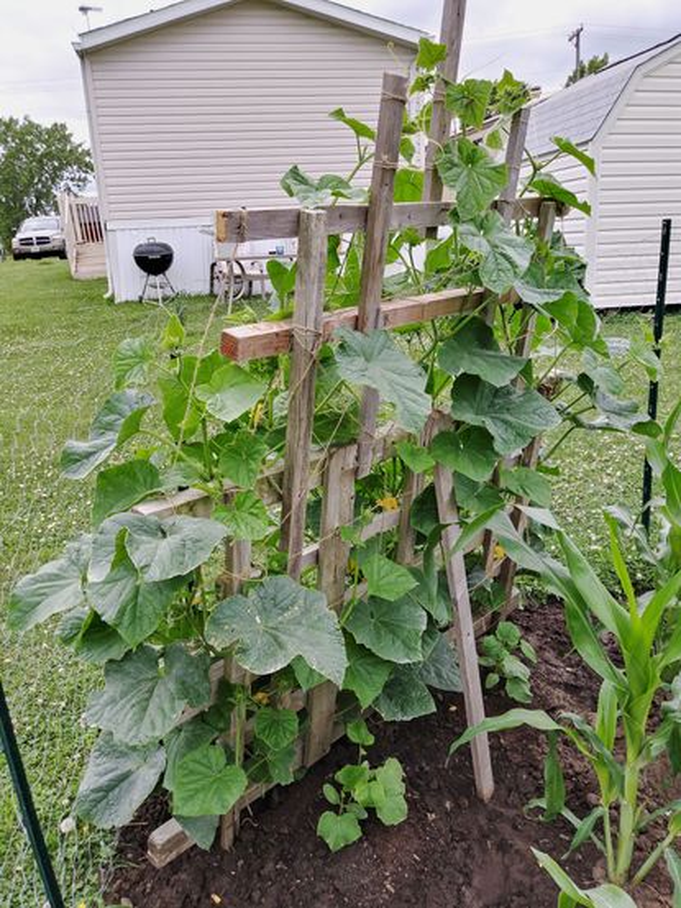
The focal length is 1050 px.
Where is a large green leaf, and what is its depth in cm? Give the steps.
Position in the image: (279, 629)
Opposite edges: (212, 614), (342, 642)
Size in the image = sqrt((342 - 212)^2 + (642 - 614)^2) = 133 px
True size: about 23.0 cm
Distance = focal length * true size / size in the image = 1050 * 23.0 / 133 = 181.6 cm
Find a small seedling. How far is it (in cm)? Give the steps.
Position in the image: (361, 793)
Opposite edges: (338, 849), (374, 739)
Size in the image = sqrt((374 - 338)^2 + (849 - 739)^2) = 116 px
True size: about 23.5 cm
Distance = focal length * true size / size in the image = 1050 * 23.5 / 116 = 212.7 cm
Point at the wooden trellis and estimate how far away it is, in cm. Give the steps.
Position in the image: (371, 435)
Opposite edges: (227, 843), (391, 74)
Size in the image = sqrt((391 - 227)^2 + (843 - 74)^2) = 786 px
True size: about 146.4 cm
Distance = focal length * true size / size in the image = 1050 * 146.4 / 786 = 195.6 cm
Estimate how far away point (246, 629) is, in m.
1.817
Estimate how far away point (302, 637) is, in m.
1.806
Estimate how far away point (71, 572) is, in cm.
193.0
